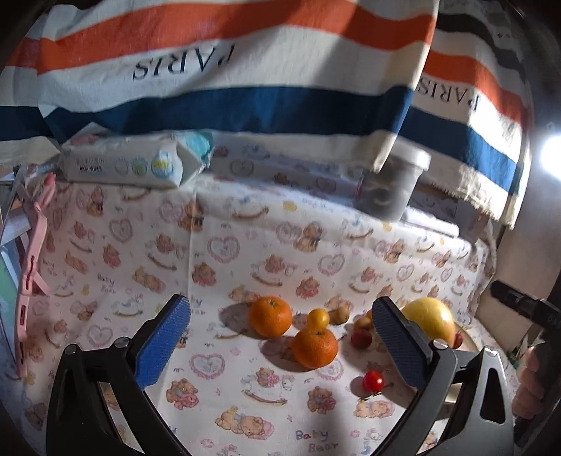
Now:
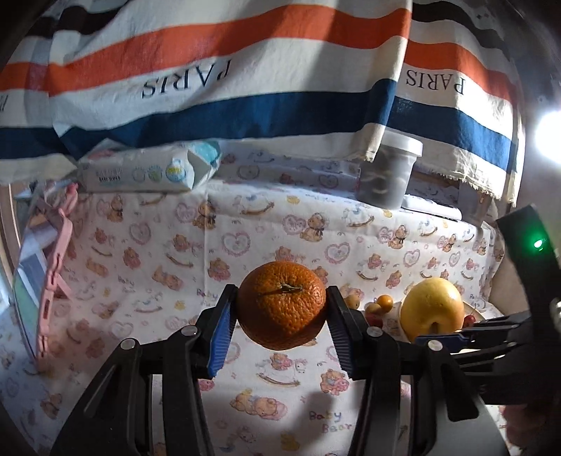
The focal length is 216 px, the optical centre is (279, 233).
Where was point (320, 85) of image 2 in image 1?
[331, 82]
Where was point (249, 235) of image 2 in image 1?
[238, 241]
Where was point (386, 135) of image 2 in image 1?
[396, 144]
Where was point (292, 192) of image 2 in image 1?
[289, 197]
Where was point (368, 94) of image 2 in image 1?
[381, 99]
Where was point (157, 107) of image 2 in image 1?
[148, 91]
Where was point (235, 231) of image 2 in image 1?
[224, 236]
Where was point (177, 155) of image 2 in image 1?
[165, 147]
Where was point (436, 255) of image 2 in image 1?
[429, 270]
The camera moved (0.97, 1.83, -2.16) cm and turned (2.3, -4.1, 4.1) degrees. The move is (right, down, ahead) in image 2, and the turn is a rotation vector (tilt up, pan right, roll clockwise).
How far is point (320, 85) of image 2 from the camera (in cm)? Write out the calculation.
Match in image 1: (331, 82)
Lens distortion: too large to triangulate
Depth by eye ≈ 23.3 cm
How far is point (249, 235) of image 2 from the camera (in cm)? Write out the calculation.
Match in image 1: (238, 241)
Lens distortion: small
Corrected for the turn = (238, 241) rotated by (-2.3, 4.1, -4.1) degrees = (255, 252)
Shift in y = 252 - 235 = 17 px
Pixels from centre = 252 - 233 = 19 px
Depth = (focal length * move down - pixels from centre * move ahead) / shift = (216 * 1.83 - 19 * (-2.16)) / 17 = (395.28 - (-41.04)) / 17 = 436.32 / 17 = 25.7 cm
